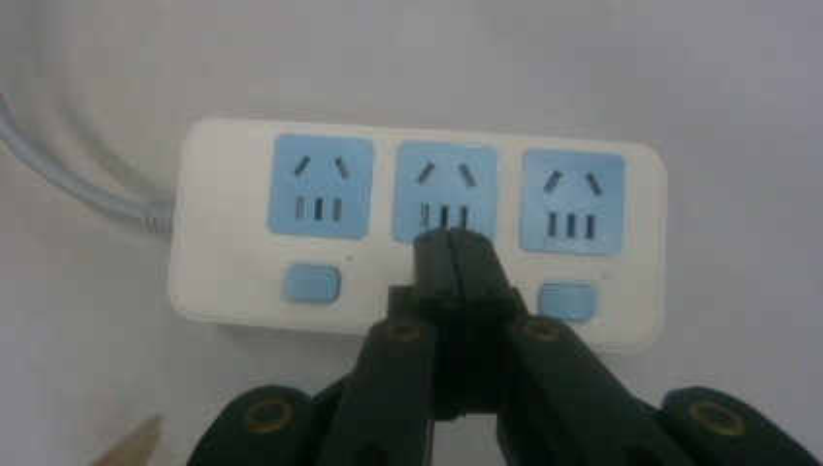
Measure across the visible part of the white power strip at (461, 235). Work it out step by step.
True size ≈ 16.2 cm
Edge pixels: (176, 216), (662, 250)
Size in the image = √((662 - 176)² + (250 - 216)²) = 487 px
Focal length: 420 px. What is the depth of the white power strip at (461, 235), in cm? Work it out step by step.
Distance = focal length · true size / size in the image = 420 · 16.2 / 487 = 14.0 cm
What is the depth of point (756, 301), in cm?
16.6
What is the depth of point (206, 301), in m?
0.140
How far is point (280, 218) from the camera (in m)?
0.141
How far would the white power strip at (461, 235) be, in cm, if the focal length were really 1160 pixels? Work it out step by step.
Distance = focal length · true size / size in the image = 1160 · 16.2 / 487 = 38.6 cm
